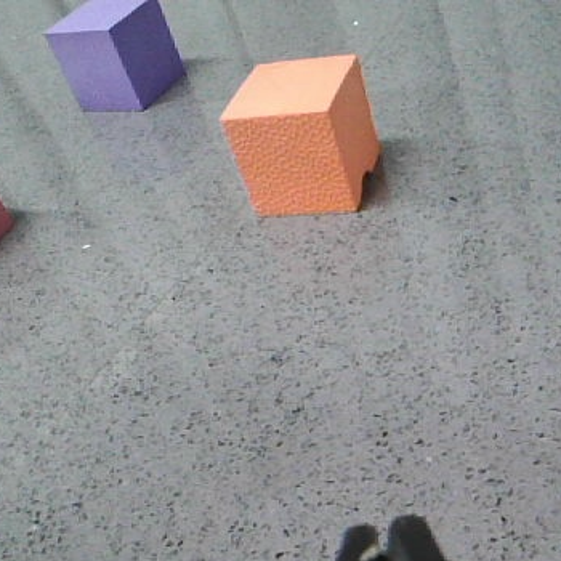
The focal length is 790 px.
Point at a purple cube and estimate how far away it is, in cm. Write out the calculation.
Pixel: (116, 48)
Endpoints: (67, 79), (167, 29)
Span in pixels = sqrt((167 - 67)**2 + (79 - 29)**2) = 112 px
True span ~ 8.3 cm
Depth = focal length * true span / span in pixels = 790 * 8.3 / 112 = 58.5 cm
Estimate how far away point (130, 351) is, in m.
0.378
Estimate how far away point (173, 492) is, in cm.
30.9
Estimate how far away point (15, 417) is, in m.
0.362
